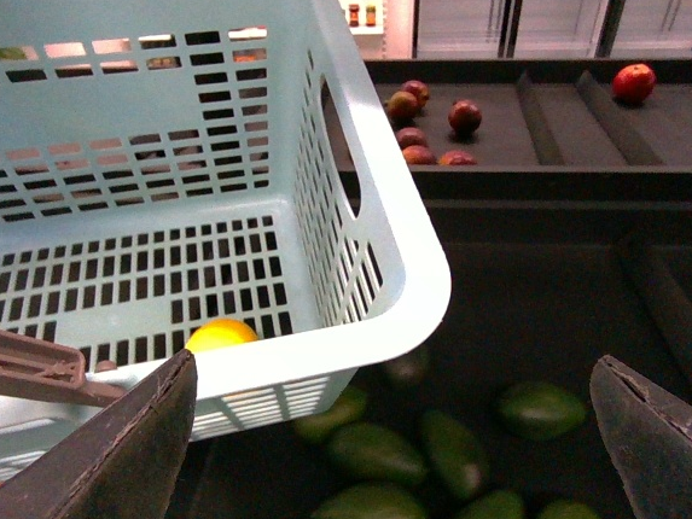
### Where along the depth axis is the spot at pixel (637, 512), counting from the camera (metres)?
0.09 m

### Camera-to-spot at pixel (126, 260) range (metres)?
0.42 m

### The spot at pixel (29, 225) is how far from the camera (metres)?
0.42 m

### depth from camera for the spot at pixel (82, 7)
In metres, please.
0.31 m

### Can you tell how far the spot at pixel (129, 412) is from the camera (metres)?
0.08 m

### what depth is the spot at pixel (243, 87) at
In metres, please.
0.37 m

